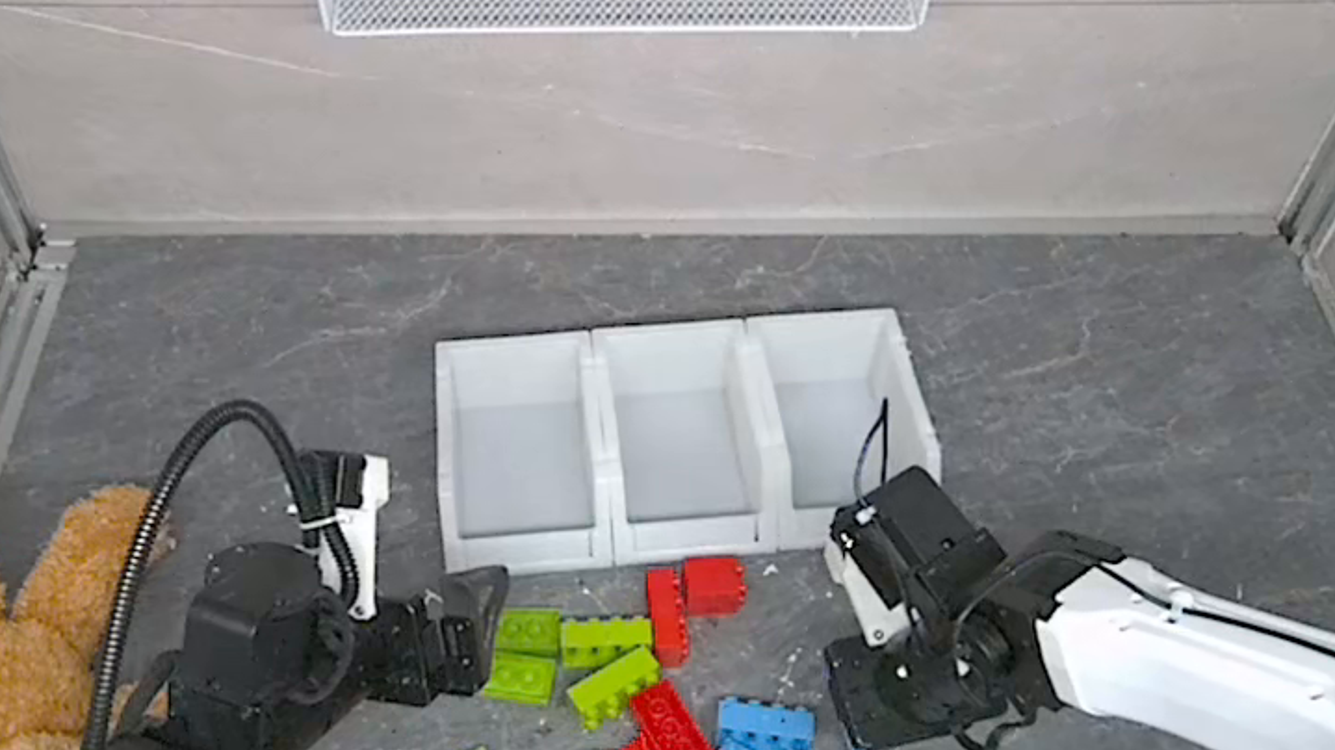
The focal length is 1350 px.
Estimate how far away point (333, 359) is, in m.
1.141
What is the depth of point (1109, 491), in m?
1.060
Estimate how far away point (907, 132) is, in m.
1.197
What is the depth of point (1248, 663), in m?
0.551
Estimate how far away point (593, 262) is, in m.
1.214
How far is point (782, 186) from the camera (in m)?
1.233
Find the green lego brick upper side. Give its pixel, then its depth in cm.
(578, 643), 94.4 cm
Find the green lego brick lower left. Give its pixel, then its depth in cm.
(524, 680), 94.5 cm
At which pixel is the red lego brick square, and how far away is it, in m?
(713, 587), 0.981 m
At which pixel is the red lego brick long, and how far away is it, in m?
(667, 607), 0.965 m
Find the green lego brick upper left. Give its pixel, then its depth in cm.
(539, 630), 97.5 cm
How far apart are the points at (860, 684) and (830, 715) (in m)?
0.135
